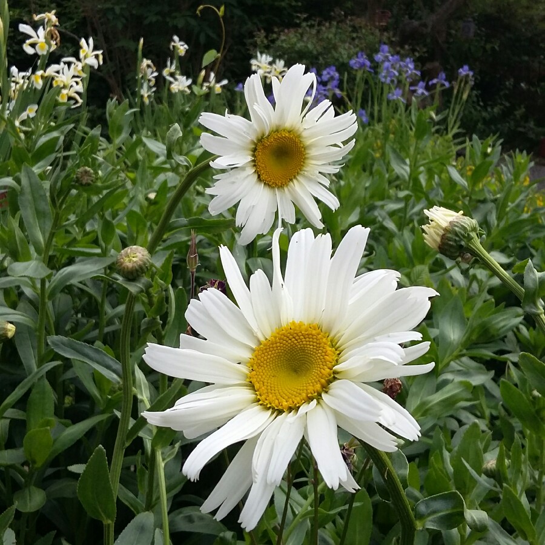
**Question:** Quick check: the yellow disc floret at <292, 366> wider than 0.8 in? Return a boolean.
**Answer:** true

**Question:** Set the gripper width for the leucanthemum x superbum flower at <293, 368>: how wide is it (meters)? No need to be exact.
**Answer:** 0.09

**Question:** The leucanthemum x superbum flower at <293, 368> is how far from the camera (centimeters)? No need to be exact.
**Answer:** 30

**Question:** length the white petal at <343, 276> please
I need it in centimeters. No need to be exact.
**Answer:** 4

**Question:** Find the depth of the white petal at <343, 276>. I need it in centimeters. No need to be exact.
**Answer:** 30

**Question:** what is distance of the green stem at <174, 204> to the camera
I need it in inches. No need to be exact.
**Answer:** 15

